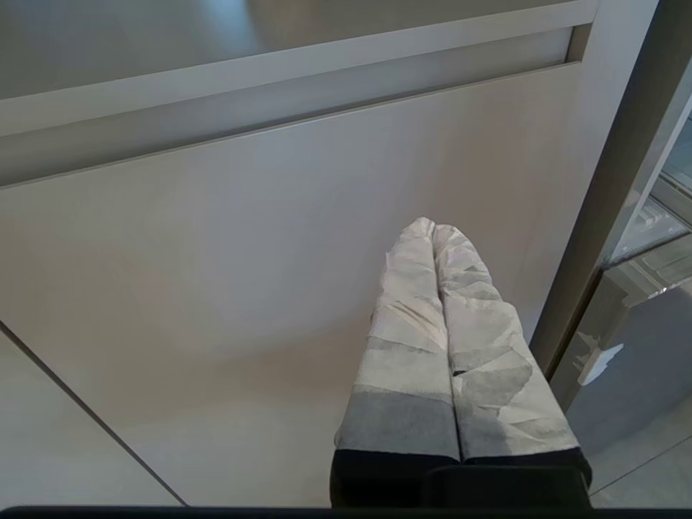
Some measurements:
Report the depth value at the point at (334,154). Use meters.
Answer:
Roughly 0.311 meters.
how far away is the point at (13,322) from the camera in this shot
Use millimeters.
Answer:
The depth is 321 millimeters.
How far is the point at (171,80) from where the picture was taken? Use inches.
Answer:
The point at (171,80) sits about 9.8 inches away.
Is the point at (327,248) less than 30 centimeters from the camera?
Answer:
No
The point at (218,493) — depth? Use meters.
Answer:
Around 0.603 meters.
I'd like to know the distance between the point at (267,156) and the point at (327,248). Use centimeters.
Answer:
Somewhere around 9.7 centimeters.
